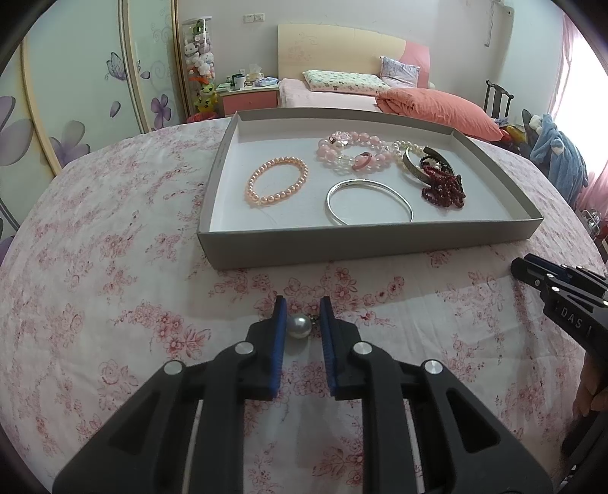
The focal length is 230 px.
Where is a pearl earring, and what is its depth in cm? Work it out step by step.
Position in the image: (297, 327)
Edge pixels: (299, 313), (299, 339)
Apparent size = 339 - 313 = 26 px
True size ≈ 1.4 cm
Distance = focal length * true size / apparent size = 230 * 1.4 / 26 = 12.4 cm
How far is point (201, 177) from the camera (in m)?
0.207
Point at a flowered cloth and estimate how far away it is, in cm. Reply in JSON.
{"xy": [114, 266], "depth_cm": 13.8}
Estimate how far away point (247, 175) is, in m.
0.204
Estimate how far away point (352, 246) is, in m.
0.136
